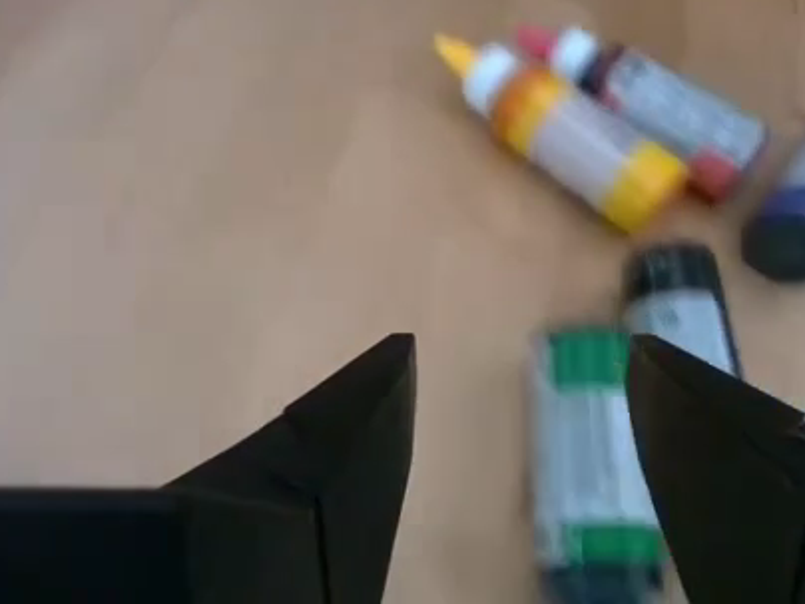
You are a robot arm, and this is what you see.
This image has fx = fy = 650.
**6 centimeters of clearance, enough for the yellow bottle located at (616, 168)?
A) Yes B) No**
A

